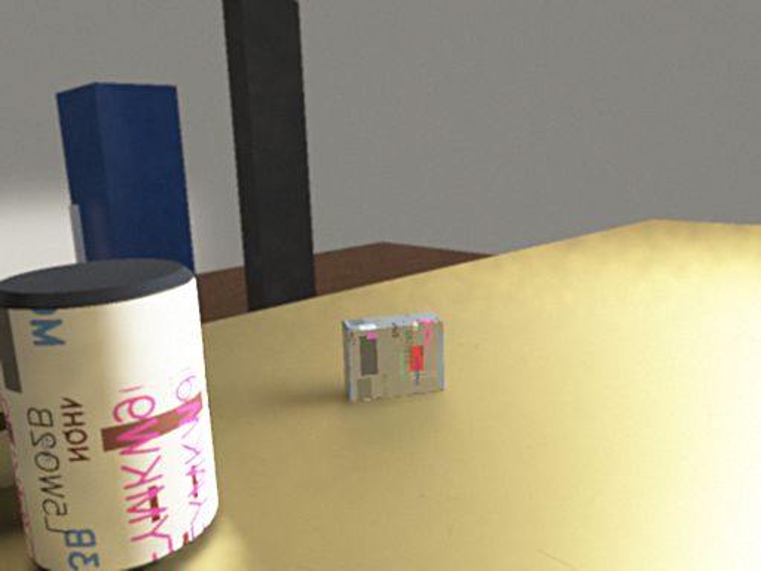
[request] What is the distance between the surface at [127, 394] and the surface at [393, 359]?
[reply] 8 inches.
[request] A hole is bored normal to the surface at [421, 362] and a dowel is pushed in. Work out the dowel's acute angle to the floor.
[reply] 0°.
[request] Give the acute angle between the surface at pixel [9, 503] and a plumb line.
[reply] 0°.
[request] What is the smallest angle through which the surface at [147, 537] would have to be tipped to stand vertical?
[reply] 0°.
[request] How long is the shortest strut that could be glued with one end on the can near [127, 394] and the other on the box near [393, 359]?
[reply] 5 inches.
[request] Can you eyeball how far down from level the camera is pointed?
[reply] 12°.
